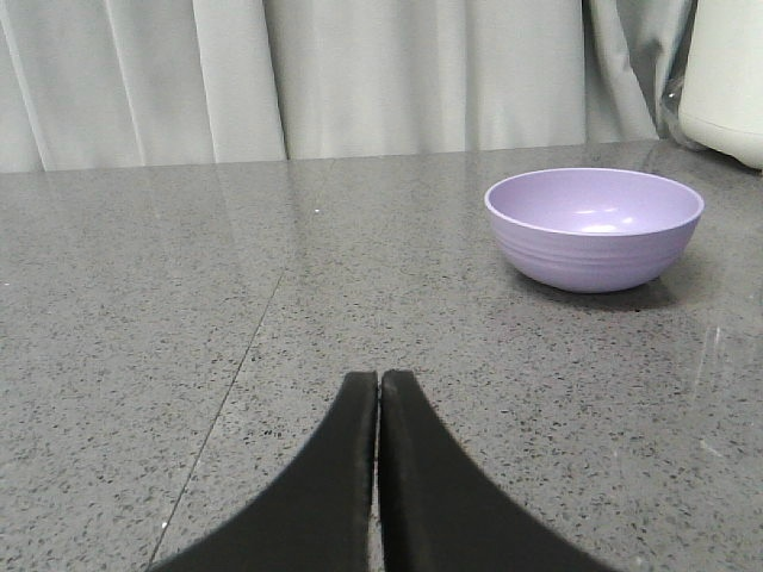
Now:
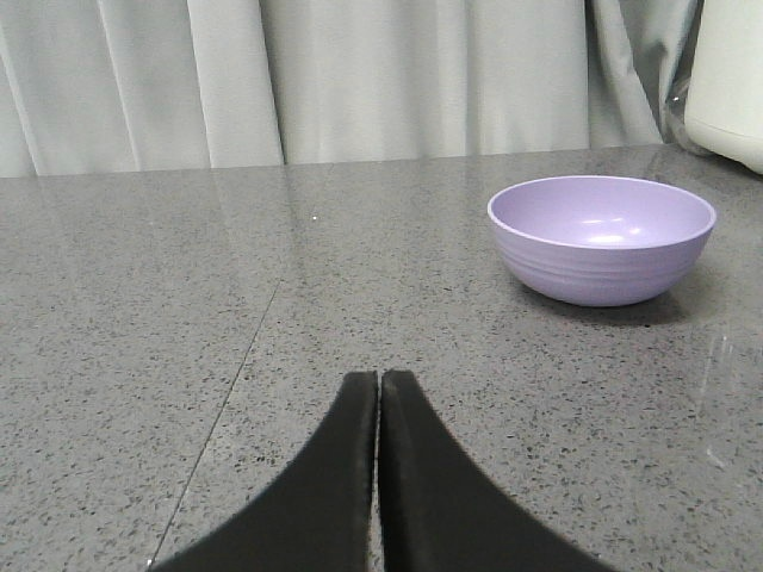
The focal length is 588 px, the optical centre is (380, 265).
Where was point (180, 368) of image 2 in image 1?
[189, 351]
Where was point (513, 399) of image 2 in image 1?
[507, 378]
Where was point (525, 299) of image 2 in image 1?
[520, 286]
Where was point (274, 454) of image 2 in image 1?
[281, 428]
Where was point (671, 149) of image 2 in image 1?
[667, 144]
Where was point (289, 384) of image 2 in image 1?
[294, 365]
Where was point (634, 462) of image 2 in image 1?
[621, 435]
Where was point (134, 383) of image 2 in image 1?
[145, 364]
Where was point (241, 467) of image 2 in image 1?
[249, 440]
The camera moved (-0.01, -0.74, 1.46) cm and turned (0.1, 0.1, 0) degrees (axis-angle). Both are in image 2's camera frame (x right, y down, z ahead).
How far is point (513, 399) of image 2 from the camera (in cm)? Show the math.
In image 1: (507, 378)
Lens distortion: small
Corrected for the turn = (507, 378) rotated by (-0.1, -0.1, 0) degrees = (506, 379)
Disparity in y = 379 - 399 = -20 px
Pixels from centre = 379 - 265 = 114 px
Depth = (focal length * move down - pixels from centre * move ahead) / disparity = (588 * (-0.74) - 114 * 1.46) / (-20) = (-435.12 - 166.44) / (-20) = -601.56 / (-20) = 30.1 cm
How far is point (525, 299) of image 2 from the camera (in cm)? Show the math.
In image 1: (520, 286)
Lens distortion: small
Corrected for the turn = (520, 286) rotated by (-0.1, -0.1, 0) degrees = (519, 287)
Disparity in y = 287 - 299 = -12 px
Pixels from centre = 287 - 265 = 22 px
Depth = (focal length * move down - pixels from centre * move ahead) / disparity = (588 * (-0.74) - 22 * 1.46) / (-12) = (-435.12 - 32.12) / (-12) = -467.24 / (-12) = 38.9 cm
